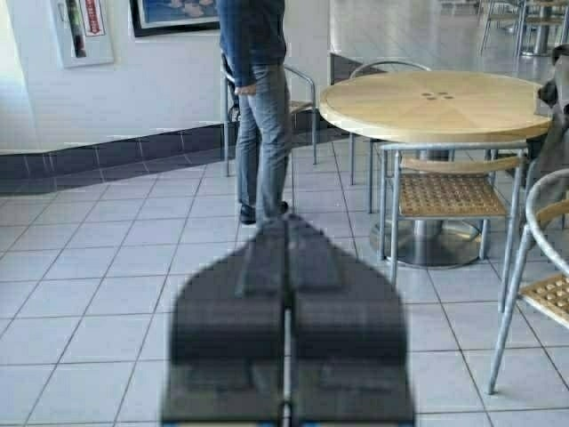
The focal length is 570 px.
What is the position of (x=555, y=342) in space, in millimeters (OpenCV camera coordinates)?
(763, 446, 1784)

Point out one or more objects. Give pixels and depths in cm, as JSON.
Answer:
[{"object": "round table", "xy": [435, 102], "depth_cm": 199.8}, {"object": "grey armchair", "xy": [444, 191], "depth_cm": 193.2}]

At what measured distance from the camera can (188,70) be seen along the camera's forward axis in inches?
122.80

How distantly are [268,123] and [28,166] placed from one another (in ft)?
5.33

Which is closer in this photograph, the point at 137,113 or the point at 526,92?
the point at 526,92

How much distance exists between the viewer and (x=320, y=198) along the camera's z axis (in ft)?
8.85

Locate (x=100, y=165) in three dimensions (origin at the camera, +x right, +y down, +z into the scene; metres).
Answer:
(-1.157, -0.190, 3.149)

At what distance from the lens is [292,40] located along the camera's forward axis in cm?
323.4

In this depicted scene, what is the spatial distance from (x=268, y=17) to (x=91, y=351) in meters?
1.27

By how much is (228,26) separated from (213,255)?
90.4 centimetres

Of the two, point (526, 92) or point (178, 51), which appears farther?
point (178, 51)

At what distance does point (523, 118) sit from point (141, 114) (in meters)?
2.08

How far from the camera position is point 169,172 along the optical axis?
308.4cm

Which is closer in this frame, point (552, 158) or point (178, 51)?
point (552, 158)

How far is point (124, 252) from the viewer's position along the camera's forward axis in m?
2.36

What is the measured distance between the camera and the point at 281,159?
220.8 centimetres

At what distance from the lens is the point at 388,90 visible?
84.89 inches

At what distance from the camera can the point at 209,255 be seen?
2305 millimetres
